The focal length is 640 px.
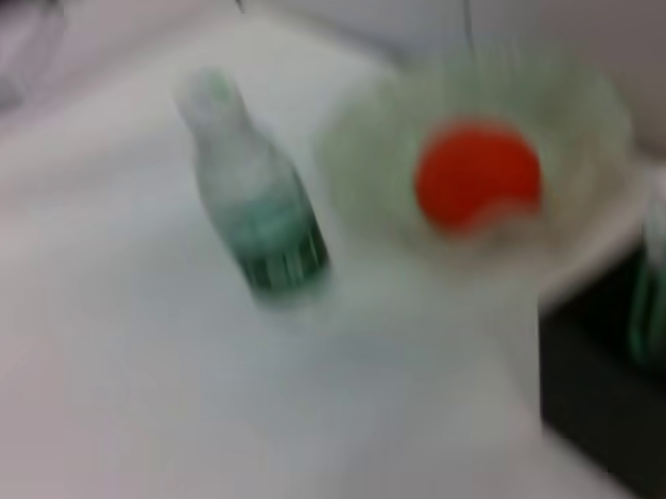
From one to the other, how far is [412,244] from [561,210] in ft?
0.335

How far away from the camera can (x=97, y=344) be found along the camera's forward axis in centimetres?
47.3

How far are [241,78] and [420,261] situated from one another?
1.238ft

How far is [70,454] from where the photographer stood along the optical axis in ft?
1.343

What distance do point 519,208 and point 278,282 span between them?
6.29 inches

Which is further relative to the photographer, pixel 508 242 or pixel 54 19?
pixel 54 19

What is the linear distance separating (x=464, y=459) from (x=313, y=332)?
13.3 centimetres

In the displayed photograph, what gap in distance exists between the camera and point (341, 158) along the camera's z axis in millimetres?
500

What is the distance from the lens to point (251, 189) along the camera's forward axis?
0.348 meters

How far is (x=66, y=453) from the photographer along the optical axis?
411mm

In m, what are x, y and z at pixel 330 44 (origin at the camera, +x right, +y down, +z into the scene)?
(-0.002, -0.231, 0.727)

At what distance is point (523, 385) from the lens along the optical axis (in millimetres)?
366

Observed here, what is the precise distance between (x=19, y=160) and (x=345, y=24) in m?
0.378

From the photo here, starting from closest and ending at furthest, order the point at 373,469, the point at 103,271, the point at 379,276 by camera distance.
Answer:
the point at 373,469 < the point at 379,276 < the point at 103,271

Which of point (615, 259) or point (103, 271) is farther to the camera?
point (103, 271)

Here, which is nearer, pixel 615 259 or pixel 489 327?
pixel 615 259

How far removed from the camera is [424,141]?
0.534 m

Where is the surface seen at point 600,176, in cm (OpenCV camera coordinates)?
(19.5, -5.3, 46.8)

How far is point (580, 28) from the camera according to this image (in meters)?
0.457

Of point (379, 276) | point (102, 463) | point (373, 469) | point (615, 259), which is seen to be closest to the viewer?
point (615, 259)

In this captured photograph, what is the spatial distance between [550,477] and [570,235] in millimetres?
170

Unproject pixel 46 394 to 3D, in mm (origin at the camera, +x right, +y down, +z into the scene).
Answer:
(-198, 100, 451)

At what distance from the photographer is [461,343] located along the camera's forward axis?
0.397m
